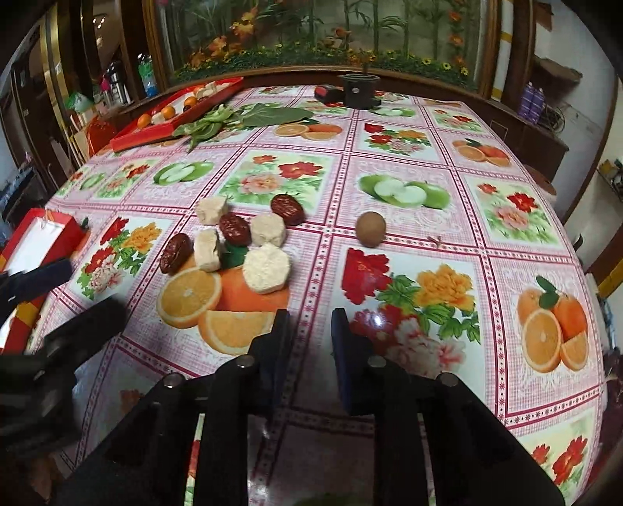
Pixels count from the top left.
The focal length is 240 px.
(1) Between point <289, 344> and point <407, 251>, which is at greater depth? Answer in JSON.
Solution: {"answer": "point <407, 251>"}
(2) Compute the norm of the vector from point <375, 259> to point <421, 347>. [mm] Answer in JSON.
Solution: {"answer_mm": 56}
(3) Work out whether point <456, 280> or point <310, 400> is the more distant one. Answer in JSON.
Solution: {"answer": "point <456, 280>"}
(4) What distance is point <306, 211> from the camera at, in mm? Answer in JSON.
Solution: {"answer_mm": 159}
